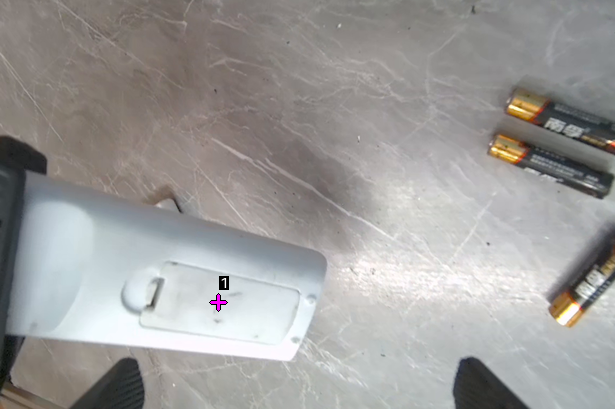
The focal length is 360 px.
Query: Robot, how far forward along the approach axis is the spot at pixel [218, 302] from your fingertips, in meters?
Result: 0.042 meters
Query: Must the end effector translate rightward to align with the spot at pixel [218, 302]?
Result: no
